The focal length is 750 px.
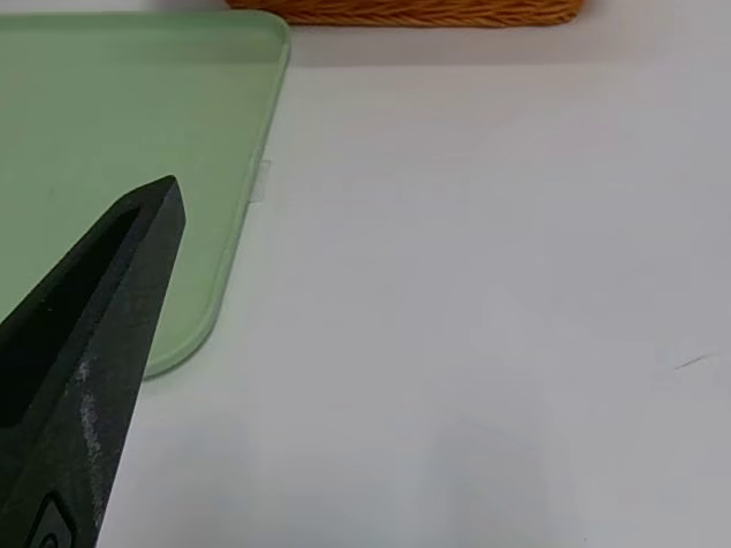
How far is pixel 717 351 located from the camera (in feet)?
0.961

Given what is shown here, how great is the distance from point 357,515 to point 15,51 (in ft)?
1.263

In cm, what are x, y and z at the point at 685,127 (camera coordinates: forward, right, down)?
(38.6, 17.0, -7.8)

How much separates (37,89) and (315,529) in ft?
1.076

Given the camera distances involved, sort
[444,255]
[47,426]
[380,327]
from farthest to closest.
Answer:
[444,255]
[380,327]
[47,426]

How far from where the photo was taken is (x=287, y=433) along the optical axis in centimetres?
28.5

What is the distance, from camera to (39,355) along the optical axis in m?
0.092

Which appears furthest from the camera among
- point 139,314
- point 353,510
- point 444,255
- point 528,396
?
point 444,255

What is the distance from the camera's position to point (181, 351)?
30.9 centimetres

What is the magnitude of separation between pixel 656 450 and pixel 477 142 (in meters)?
0.186

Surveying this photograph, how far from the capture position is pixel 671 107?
15.66 inches

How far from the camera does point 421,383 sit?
0.966 ft

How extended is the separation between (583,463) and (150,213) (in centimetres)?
20.3

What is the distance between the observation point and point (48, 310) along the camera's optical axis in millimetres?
95

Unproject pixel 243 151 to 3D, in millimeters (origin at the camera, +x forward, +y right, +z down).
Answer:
(397, -64, -65)

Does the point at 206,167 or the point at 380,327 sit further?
the point at 206,167

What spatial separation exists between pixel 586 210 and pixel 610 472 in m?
0.134

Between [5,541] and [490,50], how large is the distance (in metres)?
0.425

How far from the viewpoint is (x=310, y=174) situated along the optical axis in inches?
15.04

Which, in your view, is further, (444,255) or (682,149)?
(682,149)

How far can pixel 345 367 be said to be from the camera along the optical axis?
0.302m

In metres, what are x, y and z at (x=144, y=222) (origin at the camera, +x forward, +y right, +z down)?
(0.113, -0.033, -0.008)
